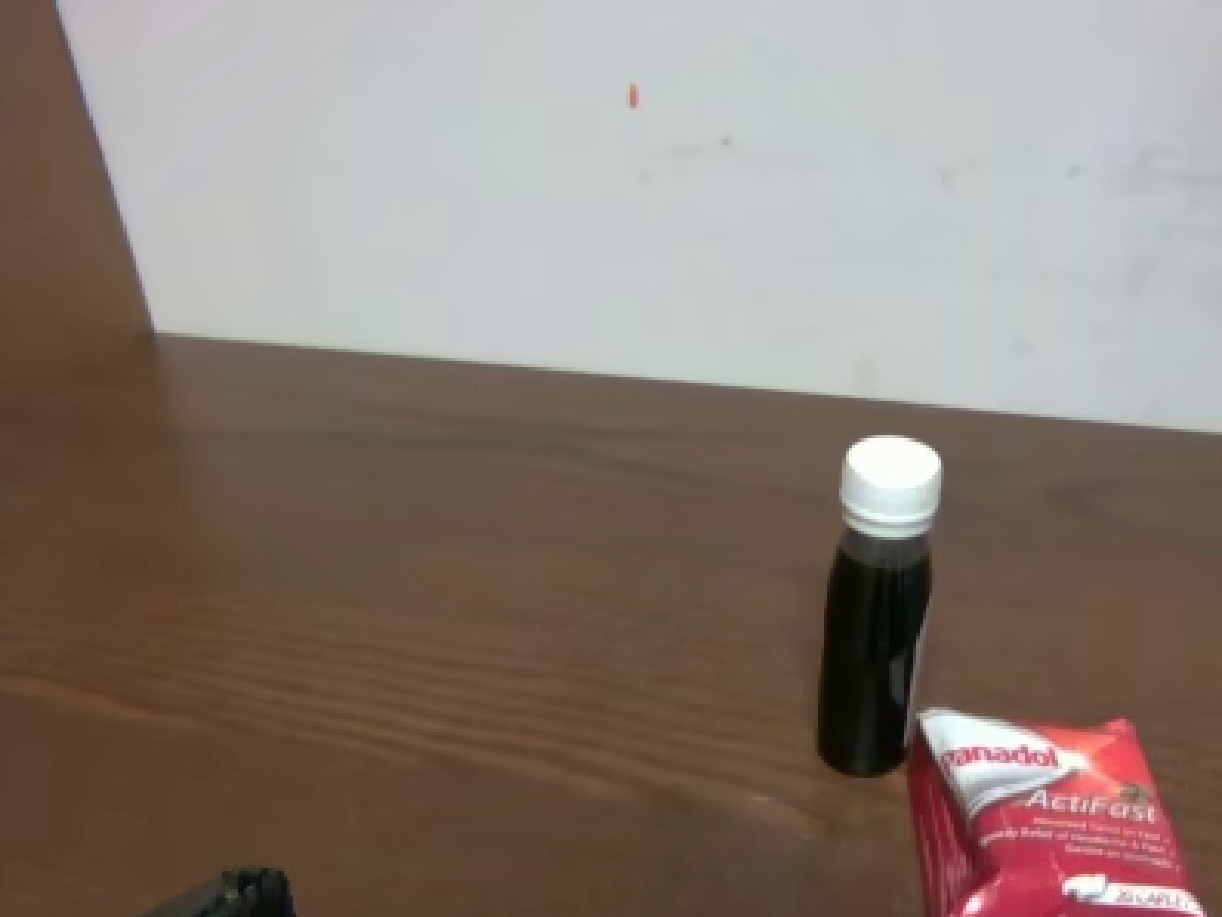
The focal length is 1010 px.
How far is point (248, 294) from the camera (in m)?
0.669
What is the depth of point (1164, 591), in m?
0.449
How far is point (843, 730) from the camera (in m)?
0.341
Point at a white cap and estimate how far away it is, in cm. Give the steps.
Position in the image: (890, 480)
Endpoints: (890, 436), (890, 535)
Size in pixels = 535 - 436 = 99 px
True size ≈ 3.1 cm
Distance = focal length · true size / size in pixels = 1010 · 3.1 / 99 = 31.6 cm
